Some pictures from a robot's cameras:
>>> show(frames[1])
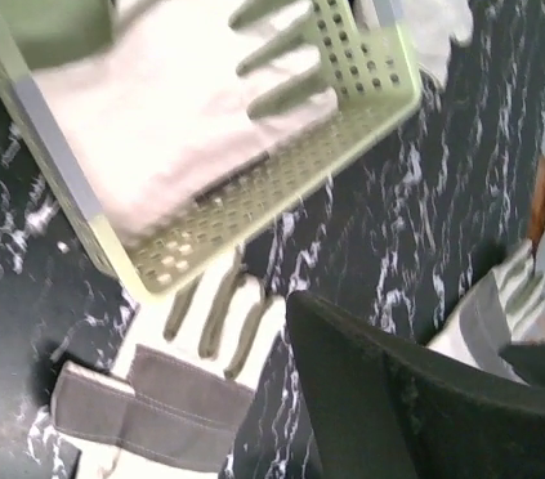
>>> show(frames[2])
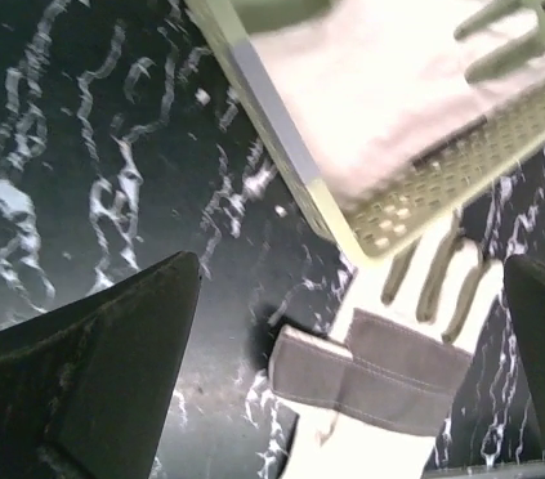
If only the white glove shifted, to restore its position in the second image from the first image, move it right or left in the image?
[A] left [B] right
B
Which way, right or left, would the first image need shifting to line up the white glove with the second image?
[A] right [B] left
A
